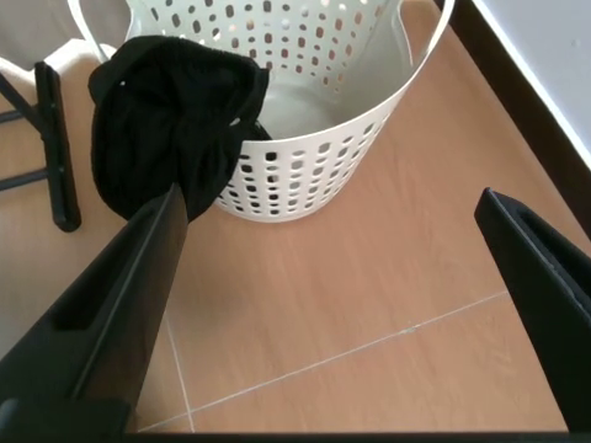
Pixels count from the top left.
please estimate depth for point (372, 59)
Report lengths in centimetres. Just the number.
68.1
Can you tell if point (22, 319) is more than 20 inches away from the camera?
Yes
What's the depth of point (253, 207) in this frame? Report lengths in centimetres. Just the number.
68.4
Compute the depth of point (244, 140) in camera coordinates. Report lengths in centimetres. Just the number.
46.8
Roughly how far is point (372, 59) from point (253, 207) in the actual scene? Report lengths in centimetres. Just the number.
32.4
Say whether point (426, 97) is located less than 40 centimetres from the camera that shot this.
No
